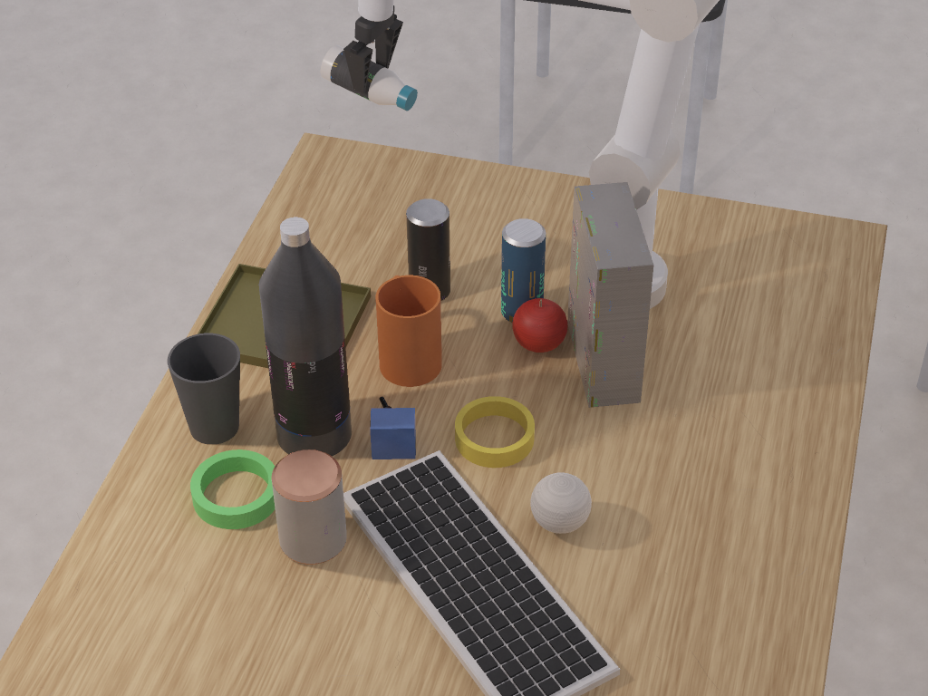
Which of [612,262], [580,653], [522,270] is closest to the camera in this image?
[580,653]

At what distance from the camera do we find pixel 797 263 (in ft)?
7.128

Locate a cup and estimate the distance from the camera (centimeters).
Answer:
(211,397), 187.6 centimeters

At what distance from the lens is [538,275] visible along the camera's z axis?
2038 millimetres

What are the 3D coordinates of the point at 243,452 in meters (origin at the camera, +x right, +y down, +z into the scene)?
(-0.251, 0.119, 1.898)

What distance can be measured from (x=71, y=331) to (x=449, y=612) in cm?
162.0

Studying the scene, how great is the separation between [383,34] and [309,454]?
0.611m

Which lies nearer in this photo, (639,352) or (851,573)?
(639,352)

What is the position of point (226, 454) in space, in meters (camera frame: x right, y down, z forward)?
(-0.270, 0.121, 1.897)

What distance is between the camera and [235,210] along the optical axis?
3418 millimetres

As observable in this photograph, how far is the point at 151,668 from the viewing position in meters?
1.711

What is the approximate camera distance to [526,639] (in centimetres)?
171.4

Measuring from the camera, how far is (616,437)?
1.946 meters

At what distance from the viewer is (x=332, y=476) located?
175.5 centimetres

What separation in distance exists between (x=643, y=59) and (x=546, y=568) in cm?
57.6

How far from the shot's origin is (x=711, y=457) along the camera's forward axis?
192.2cm

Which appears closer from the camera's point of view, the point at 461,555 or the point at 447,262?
the point at 461,555

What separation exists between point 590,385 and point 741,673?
0.407 meters
